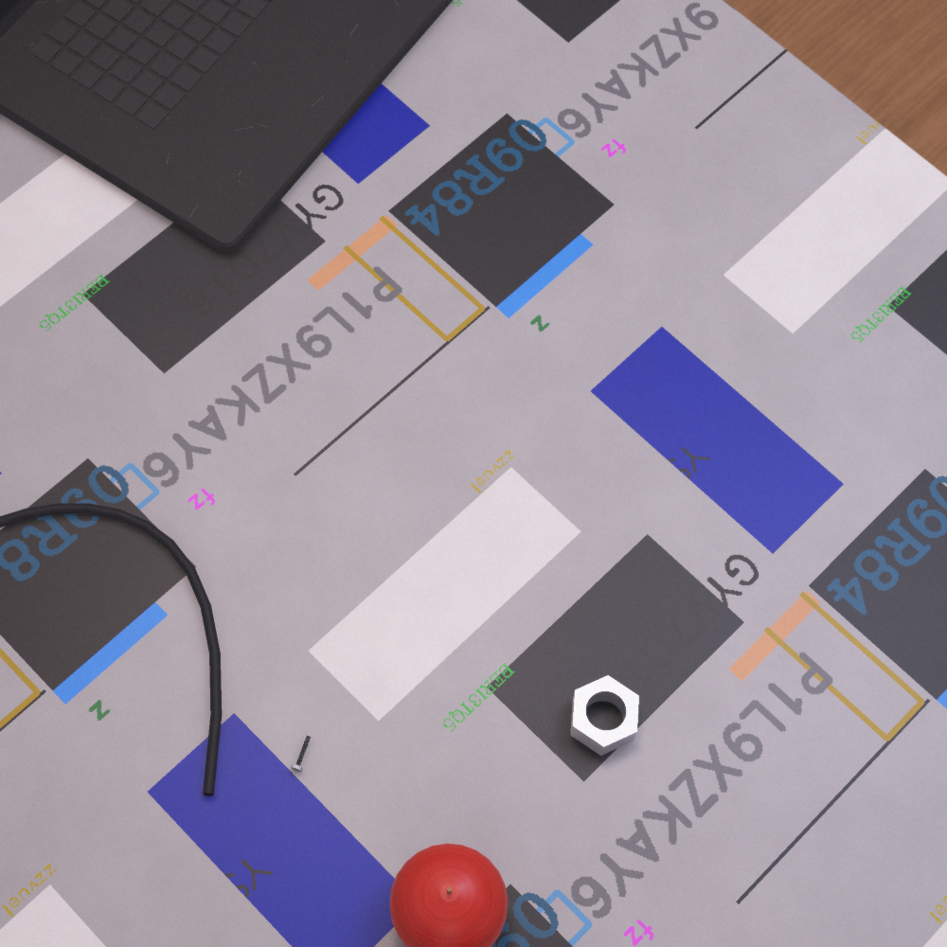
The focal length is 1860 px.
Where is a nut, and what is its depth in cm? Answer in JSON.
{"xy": [614, 696], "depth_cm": 112.2}
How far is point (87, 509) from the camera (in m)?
1.17
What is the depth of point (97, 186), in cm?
127.5
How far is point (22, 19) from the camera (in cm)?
131.6
